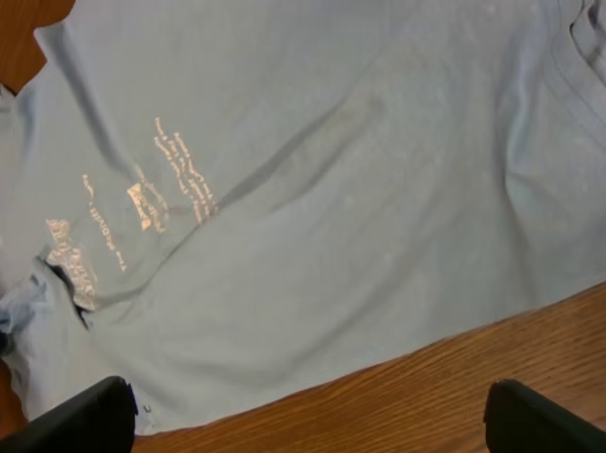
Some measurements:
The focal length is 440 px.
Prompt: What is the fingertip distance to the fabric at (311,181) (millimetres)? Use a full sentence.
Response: The distance separating the fabric at (311,181) from the fingertips is 186 millimetres.

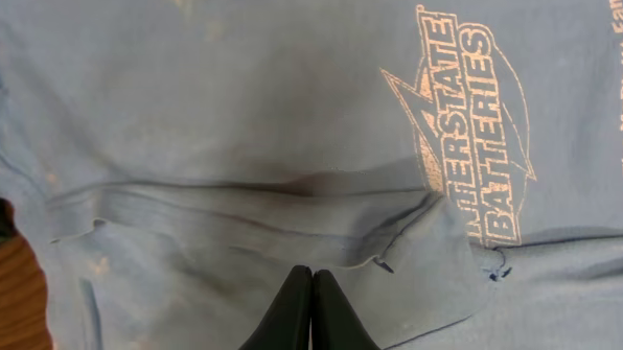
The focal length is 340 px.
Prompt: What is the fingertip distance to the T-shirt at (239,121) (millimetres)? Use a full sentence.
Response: The distance separating the T-shirt at (239,121) from the fingertips is 100 millimetres.

